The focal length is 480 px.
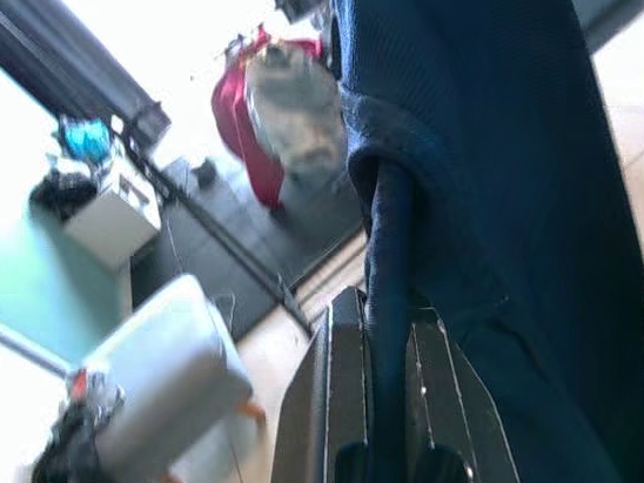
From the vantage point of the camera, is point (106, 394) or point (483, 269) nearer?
point (483, 269)

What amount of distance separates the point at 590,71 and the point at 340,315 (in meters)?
0.079

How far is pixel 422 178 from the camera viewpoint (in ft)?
0.251

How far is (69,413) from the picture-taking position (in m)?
1.183

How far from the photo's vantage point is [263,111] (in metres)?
1.064

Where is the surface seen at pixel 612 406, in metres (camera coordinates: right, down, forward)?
(0.059, 0.033, 0.092)

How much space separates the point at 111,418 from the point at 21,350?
17.08 inches

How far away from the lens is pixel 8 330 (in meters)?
1.389

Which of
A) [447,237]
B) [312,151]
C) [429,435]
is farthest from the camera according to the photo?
[312,151]

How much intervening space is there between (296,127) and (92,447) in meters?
0.869

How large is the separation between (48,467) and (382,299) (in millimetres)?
1287

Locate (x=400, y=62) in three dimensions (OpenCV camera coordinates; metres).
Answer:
(0.015, -0.034, 0.088)

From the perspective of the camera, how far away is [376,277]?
7.2 cm

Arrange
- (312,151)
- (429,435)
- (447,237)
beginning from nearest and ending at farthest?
(429,435), (447,237), (312,151)

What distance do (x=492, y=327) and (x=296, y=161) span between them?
1000 mm

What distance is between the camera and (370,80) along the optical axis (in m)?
0.088

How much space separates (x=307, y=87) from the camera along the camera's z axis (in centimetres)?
117.9

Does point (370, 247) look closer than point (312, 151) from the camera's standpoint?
Yes

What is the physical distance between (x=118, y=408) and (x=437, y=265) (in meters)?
1.264

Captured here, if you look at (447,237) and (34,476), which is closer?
(447,237)

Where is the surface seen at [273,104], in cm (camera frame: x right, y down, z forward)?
(-11.2, -31.7, 108.6)

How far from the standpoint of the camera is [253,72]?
3.505 ft

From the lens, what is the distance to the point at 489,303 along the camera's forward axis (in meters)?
0.085
